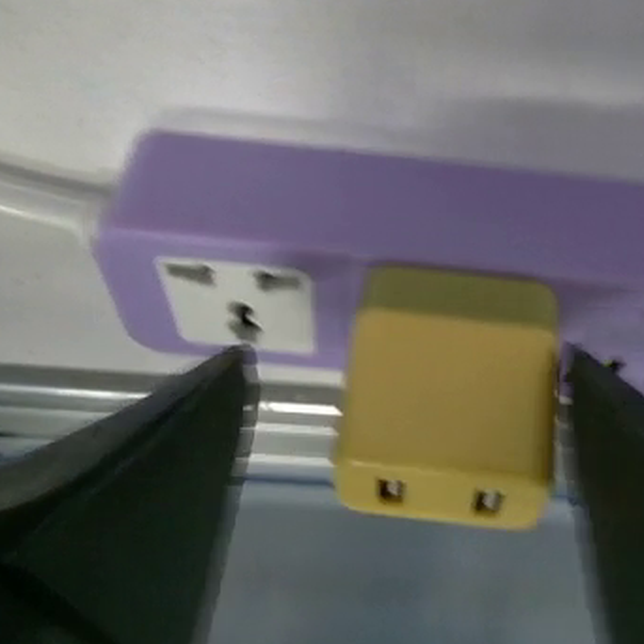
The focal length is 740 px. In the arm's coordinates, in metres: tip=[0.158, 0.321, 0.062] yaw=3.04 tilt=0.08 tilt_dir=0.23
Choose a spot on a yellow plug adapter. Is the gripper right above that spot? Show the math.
Yellow plug adapter: pixel (450, 390)
Where the gripper would land: (404, 364)
Offset right in the image ≈ 0.009 m
Offset up in the image ≈ 0.008 m, after correcting for the viewing angle (in raw pixels, the point is below the landing spot)
Image right, in the arm's axes = (cos(yaw), sin(yaw)) = (cos(3.04), sin(3.04)) = (-0.995, 0.101)
Image up, in the arm's axes = (-sin(yaw), cos(yaw)) = (-0.101, -0.995)
Move = offset right * image right + offset up * image up = 0.009 * (-0.995, 0.101) + 0.008 * (-0.101, -0.995) = (-0.010, -0.007) m
Target = tip + move = (0.158, 0.321) + (-0.010, -0.007) = (0.148, 0.314) m
Distance to move = sqrt((-0.010)^2 + (-0.007)^2) = 0.012 m
Lined up (within 0.02 m)? 0.012 < 0.02, so yes
